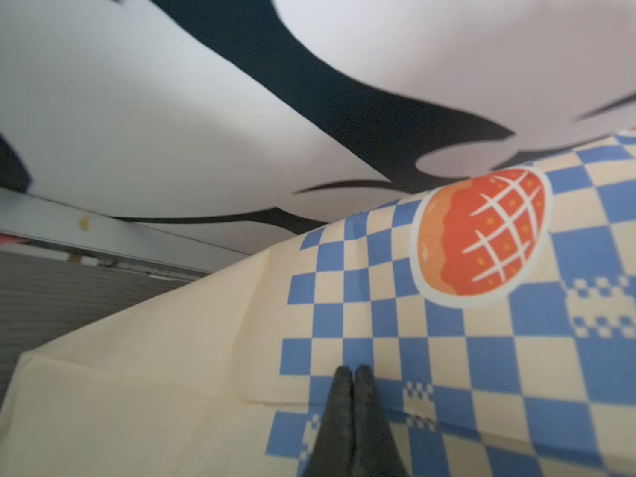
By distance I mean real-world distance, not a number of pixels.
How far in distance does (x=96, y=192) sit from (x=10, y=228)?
0.118ft

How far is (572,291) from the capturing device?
0.221 feet

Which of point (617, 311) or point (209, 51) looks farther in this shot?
point (209, 51)

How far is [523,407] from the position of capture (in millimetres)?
67

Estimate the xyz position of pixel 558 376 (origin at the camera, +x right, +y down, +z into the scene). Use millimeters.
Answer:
(58, 31, 65)

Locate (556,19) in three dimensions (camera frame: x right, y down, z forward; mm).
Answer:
(86, -74, 90)

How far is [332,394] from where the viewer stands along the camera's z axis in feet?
0.27

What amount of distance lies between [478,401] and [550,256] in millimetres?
41

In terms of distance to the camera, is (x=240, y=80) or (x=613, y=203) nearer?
(x=613, y=203)

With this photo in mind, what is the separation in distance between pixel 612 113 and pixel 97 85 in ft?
0.77

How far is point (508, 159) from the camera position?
0.16 meters

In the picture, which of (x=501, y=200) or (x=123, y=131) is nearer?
(x=501, y=200)

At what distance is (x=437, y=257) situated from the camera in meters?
0.09

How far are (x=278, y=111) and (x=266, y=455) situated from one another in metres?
0.12

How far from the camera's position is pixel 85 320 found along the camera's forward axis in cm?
15.5

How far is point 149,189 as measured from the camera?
0.17m

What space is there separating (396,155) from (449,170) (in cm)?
4.1

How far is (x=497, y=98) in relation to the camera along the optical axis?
0.399 feet

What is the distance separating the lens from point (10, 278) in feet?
0.47

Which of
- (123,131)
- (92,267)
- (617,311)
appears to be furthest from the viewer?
(92,267)

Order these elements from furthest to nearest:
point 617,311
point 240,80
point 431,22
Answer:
point 240,80
point 431,22
point 617,311

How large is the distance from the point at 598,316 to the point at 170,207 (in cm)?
20.6

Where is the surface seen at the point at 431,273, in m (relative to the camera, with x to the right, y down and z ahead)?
(0.036, 0.010, 0.088)
